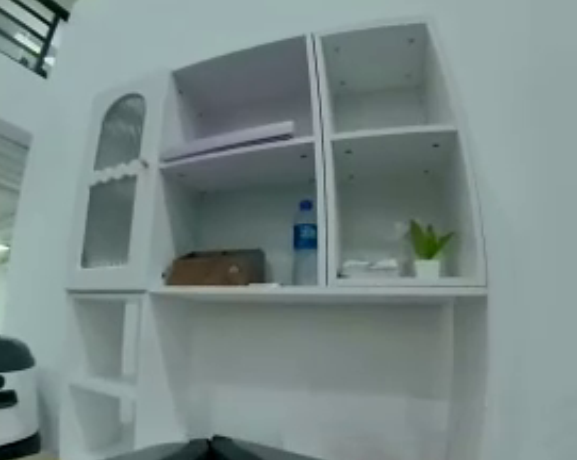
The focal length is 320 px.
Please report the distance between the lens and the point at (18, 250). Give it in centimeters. 140.8 cm from the camera.
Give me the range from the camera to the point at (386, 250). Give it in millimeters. It's about 810 mm away.
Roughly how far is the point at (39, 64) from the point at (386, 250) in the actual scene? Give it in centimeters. Around 277.9 cm, point to point.
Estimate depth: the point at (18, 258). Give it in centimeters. The depth is 138.9 cm.
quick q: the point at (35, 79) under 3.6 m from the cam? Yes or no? Yes
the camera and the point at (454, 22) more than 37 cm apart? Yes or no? Yes
